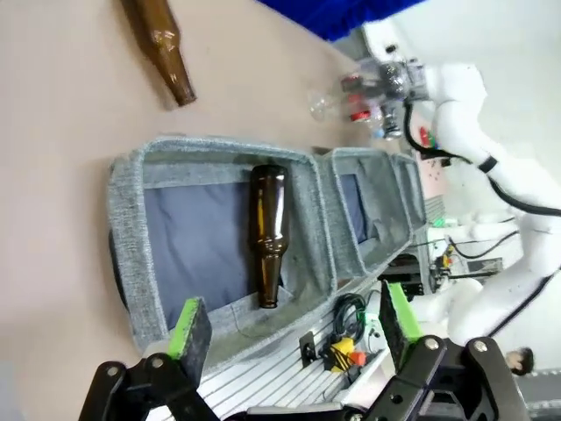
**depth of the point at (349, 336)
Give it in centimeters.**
About 87.7 centimetres

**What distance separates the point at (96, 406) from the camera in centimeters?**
About 6.9 centimetres

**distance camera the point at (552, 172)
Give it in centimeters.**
About 237.6 centimetres

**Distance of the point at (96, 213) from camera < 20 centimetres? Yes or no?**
No

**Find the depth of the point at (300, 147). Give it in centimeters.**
About 58.0 centimetres

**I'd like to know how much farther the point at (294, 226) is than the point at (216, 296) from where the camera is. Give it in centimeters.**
About 10.5 centimetres

